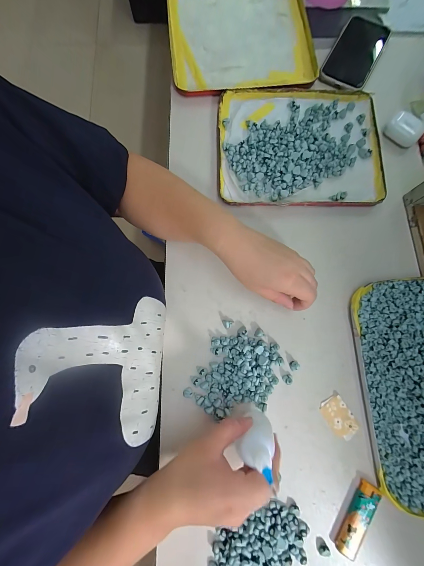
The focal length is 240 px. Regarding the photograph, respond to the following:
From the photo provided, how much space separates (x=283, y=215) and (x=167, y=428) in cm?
33.0

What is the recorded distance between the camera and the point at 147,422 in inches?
9.60

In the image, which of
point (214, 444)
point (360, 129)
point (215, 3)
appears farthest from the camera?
point (215, 3)

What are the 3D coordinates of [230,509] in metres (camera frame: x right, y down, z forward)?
(0.016, 0.192, 0.202)

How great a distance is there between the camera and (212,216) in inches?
11.11

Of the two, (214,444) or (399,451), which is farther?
(399,451)

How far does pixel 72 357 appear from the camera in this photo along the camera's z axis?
19.3cm

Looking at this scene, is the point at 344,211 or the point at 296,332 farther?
the point at 344,211

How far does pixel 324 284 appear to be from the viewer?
1.107 feet

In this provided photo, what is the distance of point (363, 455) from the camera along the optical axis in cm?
29.5

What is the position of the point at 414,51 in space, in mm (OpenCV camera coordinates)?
(369, -421, 435)

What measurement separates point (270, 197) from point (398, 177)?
0.21m

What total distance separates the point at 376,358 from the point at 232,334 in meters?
0.19

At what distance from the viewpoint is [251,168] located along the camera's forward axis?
1.179 feet

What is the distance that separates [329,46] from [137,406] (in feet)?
2.13

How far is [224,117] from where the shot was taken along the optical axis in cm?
38.3

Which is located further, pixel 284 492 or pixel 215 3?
pixel 215 3

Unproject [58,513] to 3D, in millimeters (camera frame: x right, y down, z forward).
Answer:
(-113, 169, 175)

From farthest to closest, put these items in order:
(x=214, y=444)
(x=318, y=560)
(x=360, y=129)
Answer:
(x=360, y=129)
(x=318, y=560)
(x=214, y=444)

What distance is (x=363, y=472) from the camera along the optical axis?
0.29 meters

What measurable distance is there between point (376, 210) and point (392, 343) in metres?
0.20

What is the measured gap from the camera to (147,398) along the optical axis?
0.25m

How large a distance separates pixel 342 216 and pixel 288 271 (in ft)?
0.59
